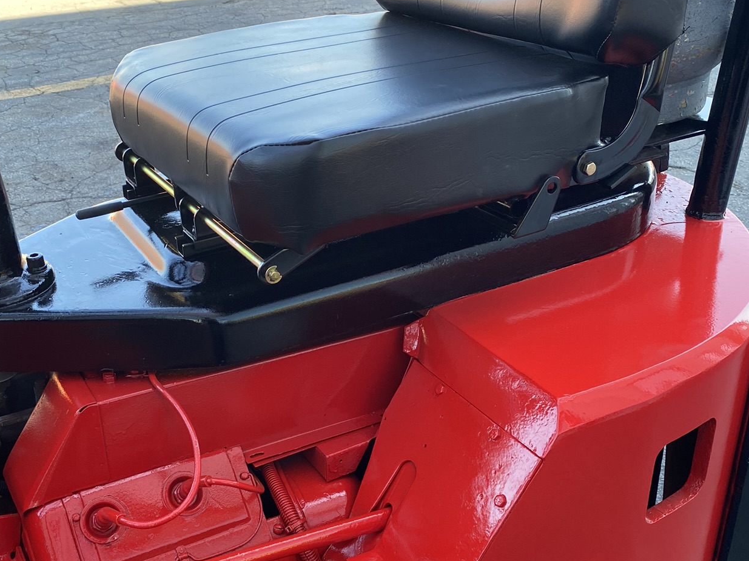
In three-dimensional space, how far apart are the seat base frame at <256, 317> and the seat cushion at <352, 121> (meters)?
About 0.209 meters, straight-line.

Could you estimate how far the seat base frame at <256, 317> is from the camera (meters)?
Maybe 1.406 meters.

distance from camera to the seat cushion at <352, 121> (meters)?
I'd estimate 1.339 meters.

